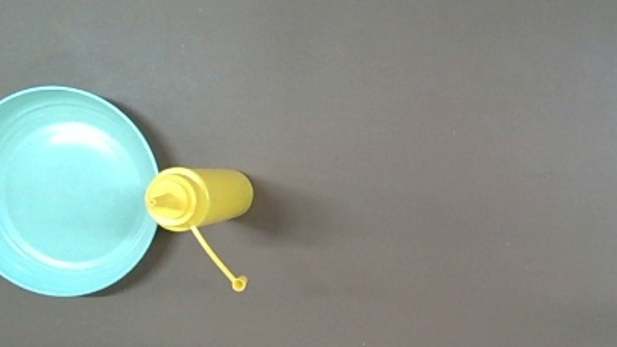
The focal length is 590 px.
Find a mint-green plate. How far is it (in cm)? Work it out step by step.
Position in the image: (55, 169)
Endpoints: (53, 294), (58, 87)
Apparent span = sqrt((58 - 53)^2 + (294 - 87)^2) = 207 px
Physical span ≈ 19.7 cm
Distance = focal length * physical span / apparent span = 590 * 19.7 / 207 = 56.1 cm
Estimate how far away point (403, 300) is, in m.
0.578
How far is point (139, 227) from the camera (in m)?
0.564
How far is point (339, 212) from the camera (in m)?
0.571
